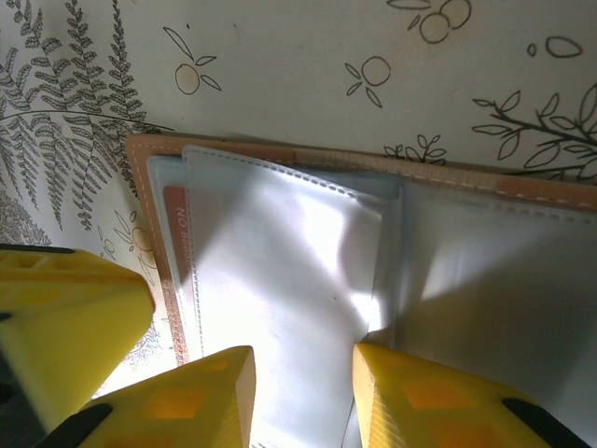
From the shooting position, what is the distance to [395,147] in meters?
0.077

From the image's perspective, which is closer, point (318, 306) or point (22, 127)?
point (318, 306)

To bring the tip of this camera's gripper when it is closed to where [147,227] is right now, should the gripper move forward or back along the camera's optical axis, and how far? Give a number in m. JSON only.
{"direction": "forward", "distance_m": 0.039}

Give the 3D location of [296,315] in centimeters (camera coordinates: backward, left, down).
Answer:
(-10.0, 0.1, 2.5)

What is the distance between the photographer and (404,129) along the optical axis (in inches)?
2.93

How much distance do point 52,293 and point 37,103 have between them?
0.261ft

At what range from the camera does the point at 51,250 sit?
133 mm

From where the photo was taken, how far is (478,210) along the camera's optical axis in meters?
0.071

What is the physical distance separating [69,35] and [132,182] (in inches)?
1.92

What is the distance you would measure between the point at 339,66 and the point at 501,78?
0.102 ft

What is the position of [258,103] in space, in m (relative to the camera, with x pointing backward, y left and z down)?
(-0.089, 0.010, -0.030)

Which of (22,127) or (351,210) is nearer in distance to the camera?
(351,210)

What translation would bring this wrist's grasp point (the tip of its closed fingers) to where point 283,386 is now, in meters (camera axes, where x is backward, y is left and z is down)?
(-0.023, 0.007, 0.016)

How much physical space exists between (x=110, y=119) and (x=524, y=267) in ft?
0.410

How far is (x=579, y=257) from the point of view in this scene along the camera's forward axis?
0.217 feet

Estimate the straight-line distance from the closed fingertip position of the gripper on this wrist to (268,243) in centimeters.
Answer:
3.2

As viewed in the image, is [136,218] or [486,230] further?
[136,218]

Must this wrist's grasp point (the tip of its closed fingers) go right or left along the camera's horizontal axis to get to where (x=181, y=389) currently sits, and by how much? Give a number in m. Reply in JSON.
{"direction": "left", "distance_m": 0.024}

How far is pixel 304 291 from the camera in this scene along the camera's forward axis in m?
0.095

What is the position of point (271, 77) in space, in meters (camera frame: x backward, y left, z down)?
(-0.085, 0.007, -0.034)

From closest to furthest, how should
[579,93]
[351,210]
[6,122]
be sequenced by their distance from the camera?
[579,93]
[351,210]
[6,122]

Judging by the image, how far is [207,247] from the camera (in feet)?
0.359

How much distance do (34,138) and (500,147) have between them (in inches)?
6.63

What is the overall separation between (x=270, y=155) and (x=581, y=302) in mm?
73

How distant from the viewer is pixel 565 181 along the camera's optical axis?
64 millimetres

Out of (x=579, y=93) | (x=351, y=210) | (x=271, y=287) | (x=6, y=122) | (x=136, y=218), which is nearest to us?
(x=579, y=93)

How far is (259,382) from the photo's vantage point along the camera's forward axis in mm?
123
